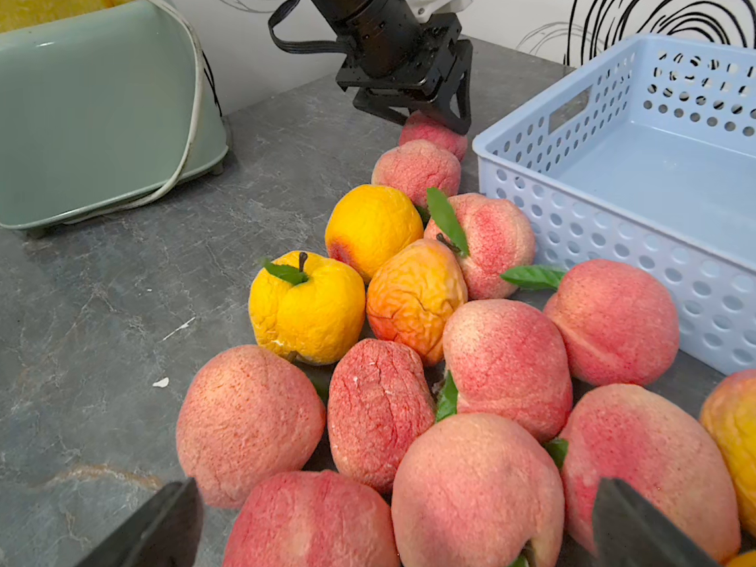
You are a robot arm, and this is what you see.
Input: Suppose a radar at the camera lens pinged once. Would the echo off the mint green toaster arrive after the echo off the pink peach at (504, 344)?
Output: Yes.
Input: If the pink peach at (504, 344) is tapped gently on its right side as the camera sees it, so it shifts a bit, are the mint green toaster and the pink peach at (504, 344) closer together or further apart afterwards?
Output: Closer together.
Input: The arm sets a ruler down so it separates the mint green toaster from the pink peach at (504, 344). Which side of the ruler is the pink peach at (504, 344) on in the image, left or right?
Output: Right.
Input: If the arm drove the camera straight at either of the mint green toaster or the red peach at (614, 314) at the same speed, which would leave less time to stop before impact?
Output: The red peach.
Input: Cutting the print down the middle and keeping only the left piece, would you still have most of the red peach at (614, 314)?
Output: No.
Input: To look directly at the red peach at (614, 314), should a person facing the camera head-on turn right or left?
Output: Left.
